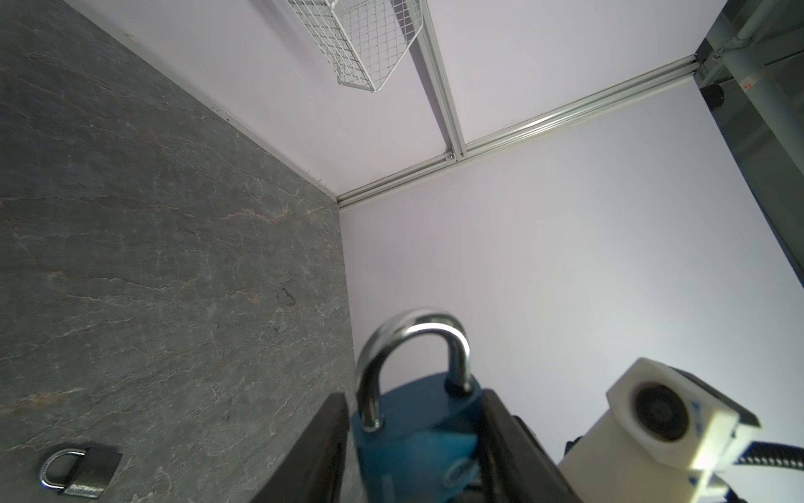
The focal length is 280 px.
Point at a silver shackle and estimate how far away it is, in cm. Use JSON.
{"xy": [420, 322], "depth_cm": 7.5}
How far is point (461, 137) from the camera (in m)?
0.708
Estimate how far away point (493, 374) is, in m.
0.666
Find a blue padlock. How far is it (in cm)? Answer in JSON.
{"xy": [414, 426], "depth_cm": 7.6}
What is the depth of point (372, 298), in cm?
77.6
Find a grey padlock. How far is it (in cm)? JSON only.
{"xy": [93, 470], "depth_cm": 25.0}
